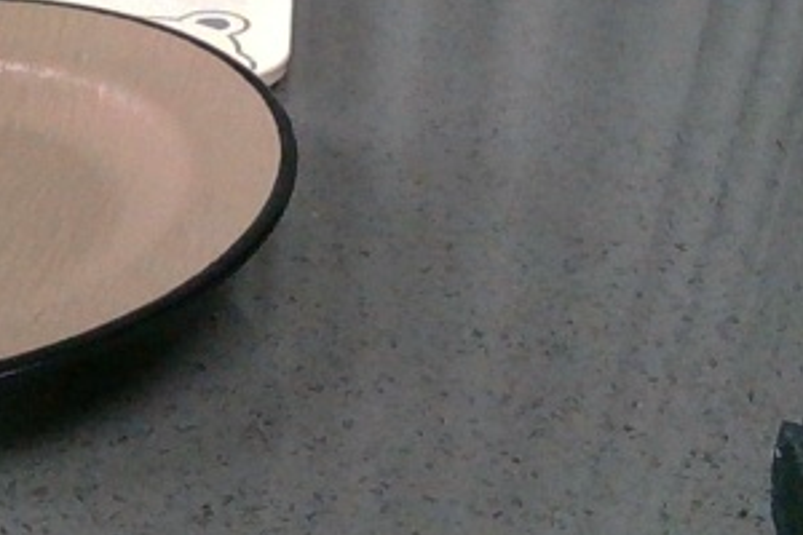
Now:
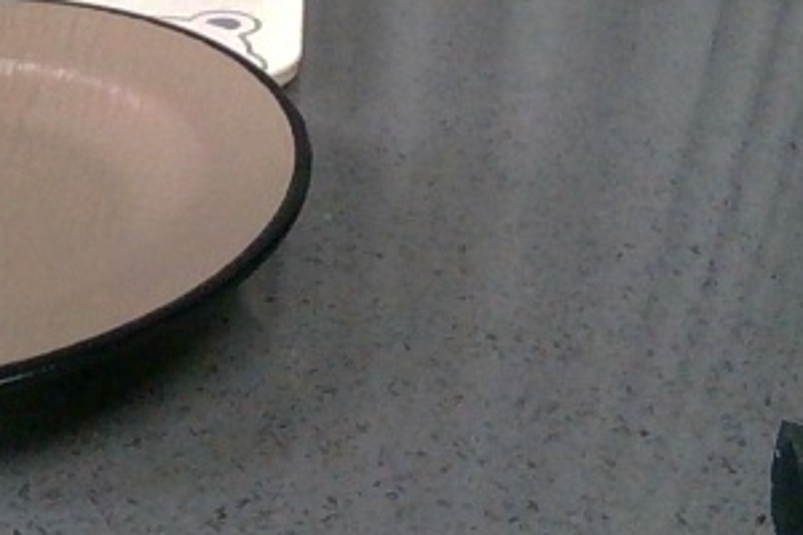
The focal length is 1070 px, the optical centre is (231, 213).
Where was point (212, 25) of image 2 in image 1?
[202, 25]
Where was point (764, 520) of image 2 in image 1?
[747, 515]
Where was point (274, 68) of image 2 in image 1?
[262, 67]
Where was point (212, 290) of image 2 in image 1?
[196, 287]
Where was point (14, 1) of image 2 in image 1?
[3, 2]
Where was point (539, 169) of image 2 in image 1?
[526, 168]
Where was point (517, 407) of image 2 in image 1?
[502, 404]
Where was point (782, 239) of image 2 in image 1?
[767, 236]
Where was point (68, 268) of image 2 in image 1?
[55, 267]
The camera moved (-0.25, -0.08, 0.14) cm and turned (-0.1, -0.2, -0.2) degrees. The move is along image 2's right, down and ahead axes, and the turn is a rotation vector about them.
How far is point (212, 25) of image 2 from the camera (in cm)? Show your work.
Same point in image 1: (202, 25)
Lens distortion: small
Corrected for the turn = (202, 25) rotated by (0.1, 0.2, 0.2) degrees = (206, 23)
Shift in x = 206 - 212 = -6 px, too small to triangulate
Depth by eye ≈ 51.0 cm
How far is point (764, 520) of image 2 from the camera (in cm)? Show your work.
Same point in image 1: (747, 515)
Lens distortion: small
Corrected for the turn = (747, 515) rotated by (0.1, 0.2, 0.2) degrees = (750, 515)
Shift in x = 750 - 764 = -14 px
Pixels from centre = 750 - 231 = 519 px
Depth = (focal length · move right - pixels from centre · move ahead) / shift = (1070 · (-0.25) - 519 · 0.14) / (-14) = (-267.5 - 72.66) / (-14) = -340.16 / (-14) = 24.3 cm
